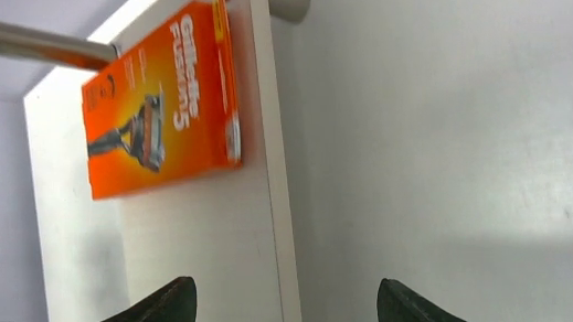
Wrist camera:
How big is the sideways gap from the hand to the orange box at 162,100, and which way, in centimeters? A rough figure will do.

8 centimeters left.

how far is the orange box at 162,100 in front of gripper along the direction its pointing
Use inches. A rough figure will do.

6 inches.

